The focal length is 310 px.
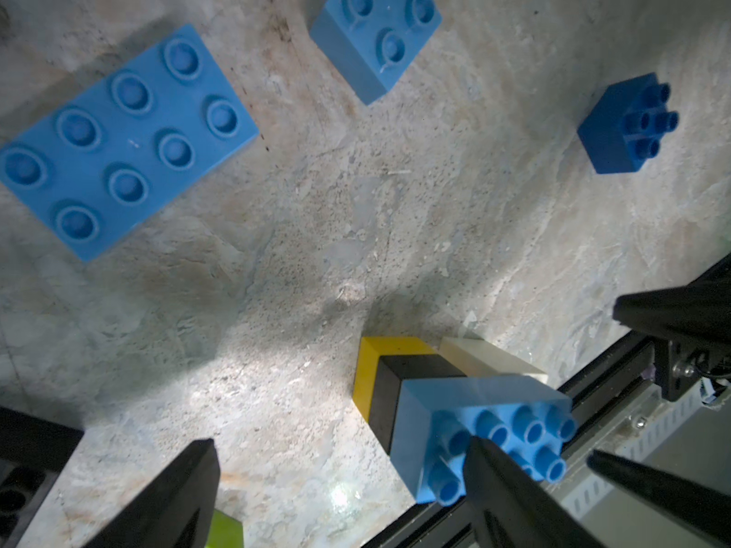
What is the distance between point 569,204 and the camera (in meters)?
0.187

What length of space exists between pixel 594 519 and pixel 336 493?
0.253 m

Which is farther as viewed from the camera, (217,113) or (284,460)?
(284,460)

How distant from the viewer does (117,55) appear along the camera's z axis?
90mm

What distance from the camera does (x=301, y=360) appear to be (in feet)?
0.450

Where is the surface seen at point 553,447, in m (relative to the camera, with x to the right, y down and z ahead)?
(0.070, 0.061, 0.121)

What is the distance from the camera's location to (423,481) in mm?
105

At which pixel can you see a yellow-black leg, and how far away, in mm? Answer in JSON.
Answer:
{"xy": [380, 380], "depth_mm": 131}

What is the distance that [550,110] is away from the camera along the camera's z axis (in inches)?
6.59

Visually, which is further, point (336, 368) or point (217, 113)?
point (336, 368)

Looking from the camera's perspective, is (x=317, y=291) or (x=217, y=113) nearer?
(x=217, y=113)

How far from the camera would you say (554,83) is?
165 mm

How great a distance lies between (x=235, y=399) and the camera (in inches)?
5.03

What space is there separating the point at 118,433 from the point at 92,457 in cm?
1.2

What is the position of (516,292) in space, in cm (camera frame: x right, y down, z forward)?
(8.6, 1.0, 18.5)

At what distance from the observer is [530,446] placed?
0.387ft

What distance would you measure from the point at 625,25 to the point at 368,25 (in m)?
0.161

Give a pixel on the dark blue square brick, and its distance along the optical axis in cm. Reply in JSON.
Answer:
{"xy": [627, 126], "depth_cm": 16.5}

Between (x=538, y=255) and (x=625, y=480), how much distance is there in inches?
4.29
